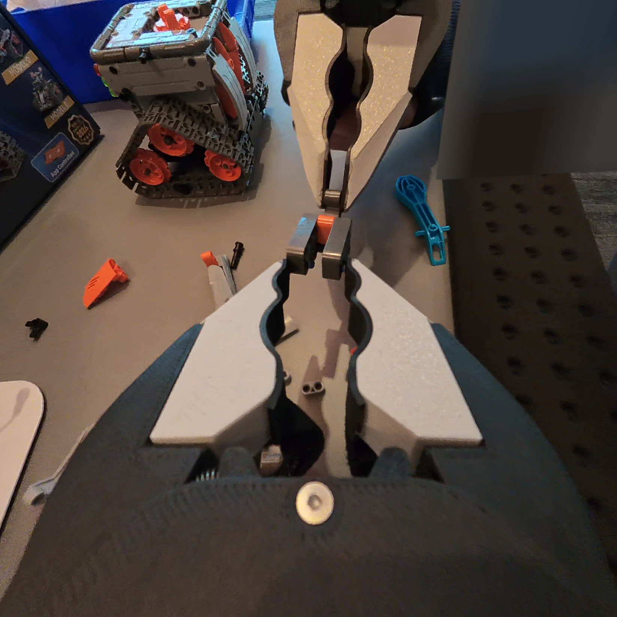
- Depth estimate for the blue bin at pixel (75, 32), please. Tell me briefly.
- About 13.4 inches from the camera.
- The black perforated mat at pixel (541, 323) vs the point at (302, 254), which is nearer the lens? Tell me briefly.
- The point at (302, 254) is closest.
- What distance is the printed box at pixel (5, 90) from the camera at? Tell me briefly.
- Around 11.1 inches.
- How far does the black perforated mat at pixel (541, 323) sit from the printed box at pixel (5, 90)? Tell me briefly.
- About 19.2 inches apart.
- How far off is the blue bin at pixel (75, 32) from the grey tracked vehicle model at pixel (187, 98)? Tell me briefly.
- Straight line: 9.0 inches.
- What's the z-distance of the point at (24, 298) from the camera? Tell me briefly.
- The camera is 10.8 inches from the point at (24, 298).
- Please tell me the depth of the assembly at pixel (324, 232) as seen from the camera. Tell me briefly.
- 5.6 inches.
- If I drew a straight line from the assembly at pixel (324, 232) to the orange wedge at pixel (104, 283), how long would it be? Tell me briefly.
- Roughly 8.3 inches in a straight line.
